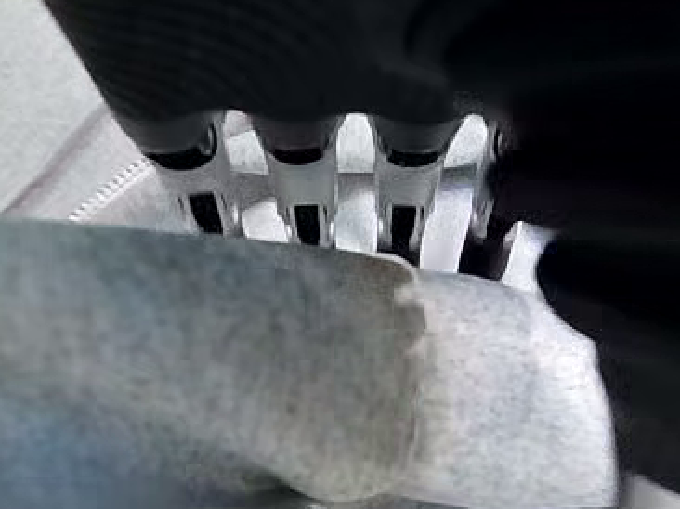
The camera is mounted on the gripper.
Distance, the spot at pixel column 402, row 439 to the spot at pixel column 666, row 391? Answer in centimetres. -> About 3.4 centimetres.
Distance, the spot at pixel column 36, row 363 to the spot at pixel column 117, row 160? Answer in centimetres. -> About 19.8 centimetres.
Distance, the spot at pixel column 13, row 352 to the spot at pixel column 431, row 298? Answer in centimetres. -> About 5.2 centimetres.
Need the farther of the spot at pixel column 117, row 160 and the spot at pixel column 666, row 391 from the camera. -> The spot at pixel column 117, row 160.
Work out how far the spot at pixel column 13, row 352 is from the camera's viewpoint. Answer in centimetres. -> About 5.9 centimetres.
Out of the spot at pixel column 36, row 363 and the spot at pixel column 431, row 298, which one is the farther away? -> The spot at pixel column 431, row 298.
